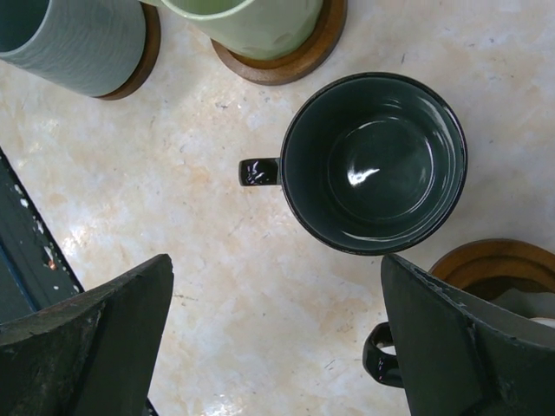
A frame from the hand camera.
> Is the pale green cup at (262, 28) positioned less than 20 centimeters from the arm's fingertips? Answer yes or no.
yes
> Going 20 centimeters along the direction the fingers point: short of the dark green cup at (368, 171) still? Answer yes or no.
no
> Euclidean distance, fingertips → the coaster at (492, 266) in cm? Roughly is fine. Just the number.
17
> How far to the left or right of where the gripper is pointing is the dark green cup at (368, 171) in cm? Roughly is fine. Just the number. Use signs: + is left.
-6
